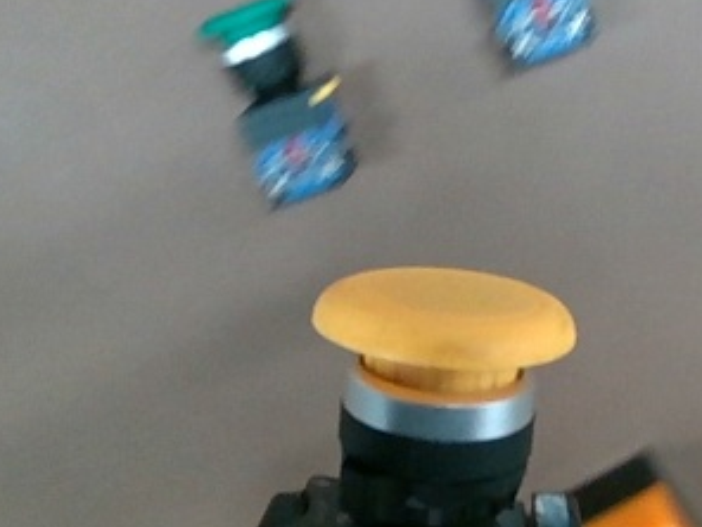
Give me the range from the camera to the yellow button at pixel 442,316.
Answer:
139 mm
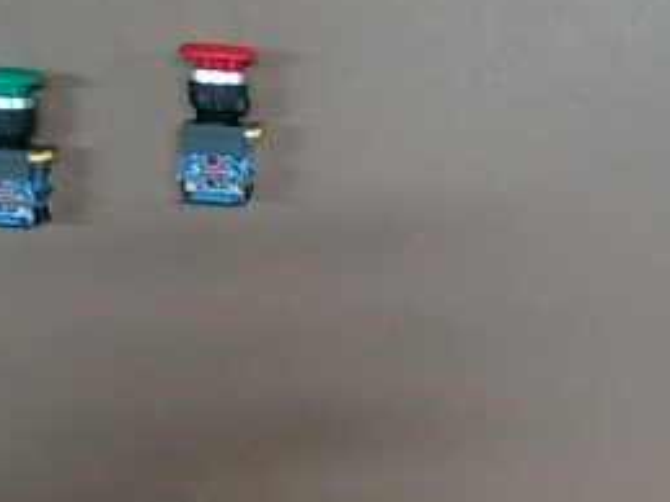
Give me the range from the camera to the green button at pixel 9,146.
Answer:
547 mm
